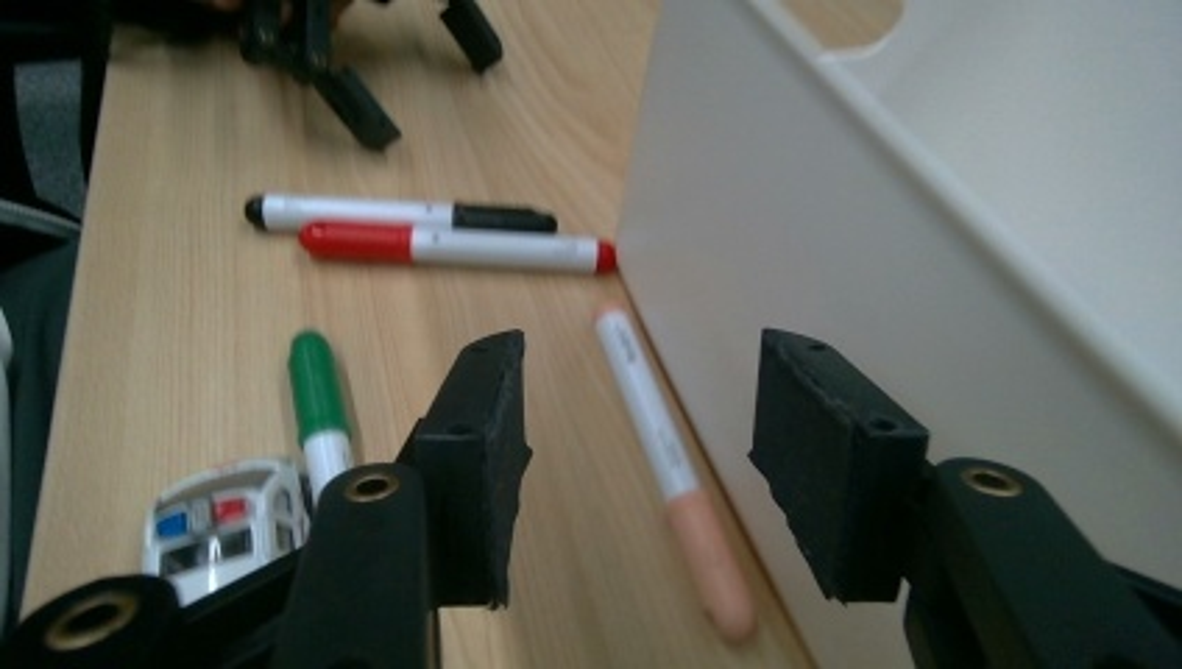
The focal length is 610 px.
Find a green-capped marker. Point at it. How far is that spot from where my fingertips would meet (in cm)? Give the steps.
Where the fingertips would meet: pixel (637, 370), depth ≈ 11.2 cm
Green-capped marker: pixel (321, 422), depth ≈ 20.2 cm
Ahead = object depth − fingertip depth = 20.2 − 11.2 = 9.0 cm
Right of the fingertips ≈ -9.8 cm
Down from the fingertips ≈ 2.3 cm
Straight-line distance = √(ahead² + right² + down²) = √(9.0² + (-9.8)² + 2.3²) = 13.5 cm
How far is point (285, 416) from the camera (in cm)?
21.9
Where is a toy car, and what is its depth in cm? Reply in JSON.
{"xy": [227, 519], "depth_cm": 15.7}
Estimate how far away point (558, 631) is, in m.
0.190
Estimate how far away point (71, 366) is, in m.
0.218
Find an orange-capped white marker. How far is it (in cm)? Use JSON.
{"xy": [720, 581], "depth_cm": 19.8}
